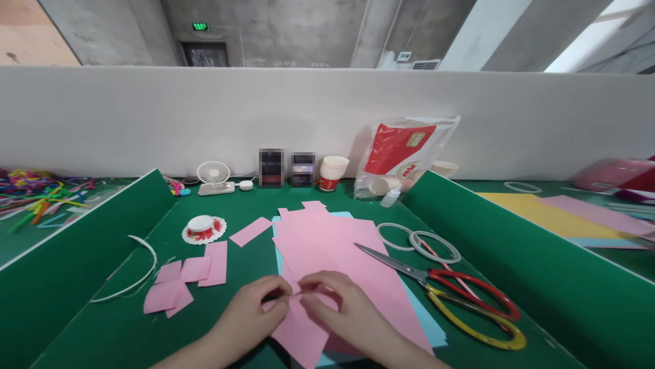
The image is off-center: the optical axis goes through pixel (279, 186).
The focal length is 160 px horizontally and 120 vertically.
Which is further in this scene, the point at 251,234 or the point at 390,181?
the point at 390,181

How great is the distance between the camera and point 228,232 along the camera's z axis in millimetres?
391

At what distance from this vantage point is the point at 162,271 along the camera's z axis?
0.306 m

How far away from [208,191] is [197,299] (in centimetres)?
35.9

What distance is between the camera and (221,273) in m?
0.301

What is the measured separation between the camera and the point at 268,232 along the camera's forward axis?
0.390m

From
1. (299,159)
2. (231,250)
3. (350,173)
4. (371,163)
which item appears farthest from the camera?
(350,173)

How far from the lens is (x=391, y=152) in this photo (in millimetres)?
403

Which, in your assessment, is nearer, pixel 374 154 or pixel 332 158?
pixel 374 154

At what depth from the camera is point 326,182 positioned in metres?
0.533

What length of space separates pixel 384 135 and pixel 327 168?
0.172m

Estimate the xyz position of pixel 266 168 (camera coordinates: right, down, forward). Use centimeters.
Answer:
(-4.7, -8.4, 58.4)

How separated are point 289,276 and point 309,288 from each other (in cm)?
6.1

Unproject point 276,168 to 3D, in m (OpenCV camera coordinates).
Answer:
(-0.009, -0.085, 0.574)

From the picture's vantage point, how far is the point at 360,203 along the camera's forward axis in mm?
504

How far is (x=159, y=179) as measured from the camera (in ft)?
1.392

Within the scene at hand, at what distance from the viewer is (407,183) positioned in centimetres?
52.9

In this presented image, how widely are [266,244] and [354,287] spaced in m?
0.200

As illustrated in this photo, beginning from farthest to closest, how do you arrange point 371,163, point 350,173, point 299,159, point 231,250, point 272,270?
point 350,173 > point 299,159 > point 371,163 > point 231,250 > point 272,270

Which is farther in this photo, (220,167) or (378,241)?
(220,167)

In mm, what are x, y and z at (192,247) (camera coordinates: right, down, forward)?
(-189, 176, 357)

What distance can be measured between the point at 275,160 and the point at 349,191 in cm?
28.8

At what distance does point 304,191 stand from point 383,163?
9.84 inches
